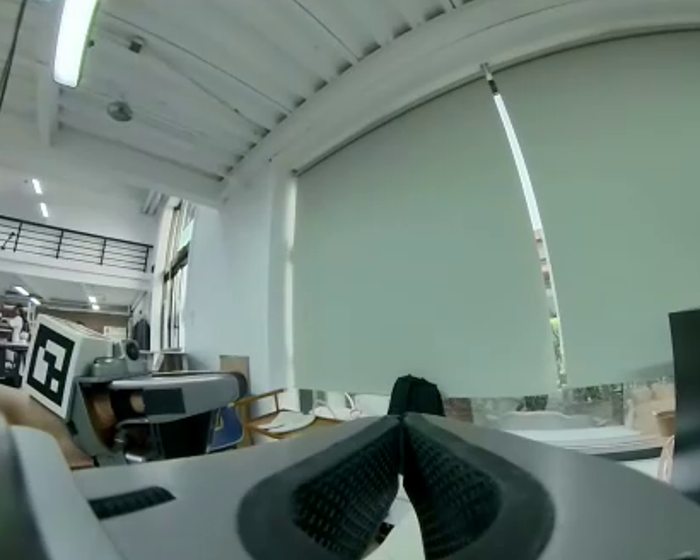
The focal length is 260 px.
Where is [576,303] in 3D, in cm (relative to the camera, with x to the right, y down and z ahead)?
(90.7, 9.1, 79.5)

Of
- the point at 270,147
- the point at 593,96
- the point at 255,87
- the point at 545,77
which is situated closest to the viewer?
the point at 593,96

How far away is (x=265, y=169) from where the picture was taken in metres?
2.310

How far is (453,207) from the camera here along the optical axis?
4.114 ft

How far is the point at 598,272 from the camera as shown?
0.745 m

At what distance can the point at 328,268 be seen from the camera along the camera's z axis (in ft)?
5.917

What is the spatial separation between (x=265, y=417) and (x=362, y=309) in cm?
82.8

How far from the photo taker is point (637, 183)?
0.642 m

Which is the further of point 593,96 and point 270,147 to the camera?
point 270,147

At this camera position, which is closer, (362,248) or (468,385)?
(468,385)

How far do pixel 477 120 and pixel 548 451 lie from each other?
1.645 m

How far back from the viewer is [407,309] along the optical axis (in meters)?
1.356

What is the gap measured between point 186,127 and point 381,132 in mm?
1671

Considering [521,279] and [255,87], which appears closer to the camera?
[521,279]

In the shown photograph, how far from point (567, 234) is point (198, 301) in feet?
11.485

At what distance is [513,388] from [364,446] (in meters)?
1.196

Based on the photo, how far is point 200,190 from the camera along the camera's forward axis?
2.676 meters

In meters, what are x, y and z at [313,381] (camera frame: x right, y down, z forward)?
(-0.272, 0.704, 1.762)

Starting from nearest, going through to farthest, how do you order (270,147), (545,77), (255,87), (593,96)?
1. (593,96)
2. (545,77)
3. (255,87)
4. (270,147)

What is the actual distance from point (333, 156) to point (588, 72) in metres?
1.799

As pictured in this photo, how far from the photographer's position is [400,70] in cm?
138.1

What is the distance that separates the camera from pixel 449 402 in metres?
1.232

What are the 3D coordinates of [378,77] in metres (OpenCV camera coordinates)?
(0.127, -1.333, 1.462)
